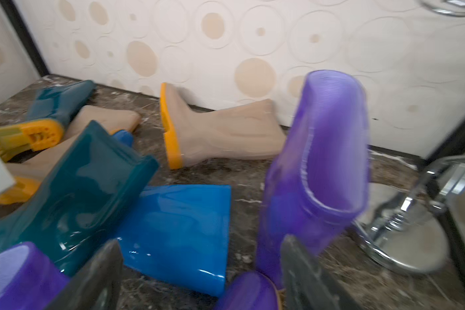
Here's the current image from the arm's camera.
Report fingertip-to-chrome hook stand at column 407, row 241 range. Reply in plain English.
=> Around 17.2 inches to the chrome hook stand at column 407, row 241.
